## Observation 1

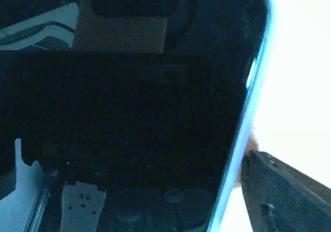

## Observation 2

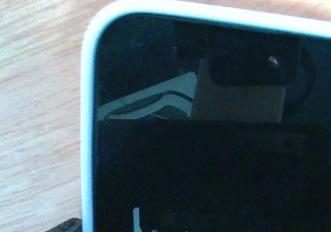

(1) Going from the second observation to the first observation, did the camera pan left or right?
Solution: right
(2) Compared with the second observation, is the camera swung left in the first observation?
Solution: no
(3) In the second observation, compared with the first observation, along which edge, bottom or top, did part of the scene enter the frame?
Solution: top
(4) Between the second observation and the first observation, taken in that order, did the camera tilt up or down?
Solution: down
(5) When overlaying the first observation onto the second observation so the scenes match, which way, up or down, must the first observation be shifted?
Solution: down
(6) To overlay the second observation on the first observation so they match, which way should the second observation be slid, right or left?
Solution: left
